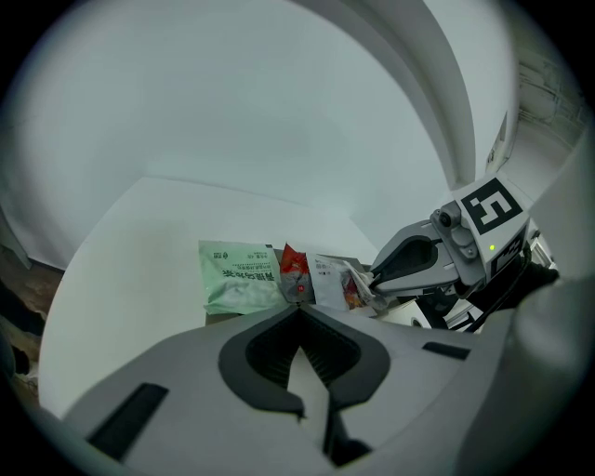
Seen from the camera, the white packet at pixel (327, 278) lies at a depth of 6.7 in.
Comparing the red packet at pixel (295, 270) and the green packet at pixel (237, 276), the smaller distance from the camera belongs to the green packet.
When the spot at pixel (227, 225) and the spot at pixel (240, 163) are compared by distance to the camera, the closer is the spot at pixel (227, 225).
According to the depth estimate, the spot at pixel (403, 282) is 5.2 in from the camera.
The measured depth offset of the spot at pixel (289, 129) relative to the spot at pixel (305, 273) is 6.5 in.
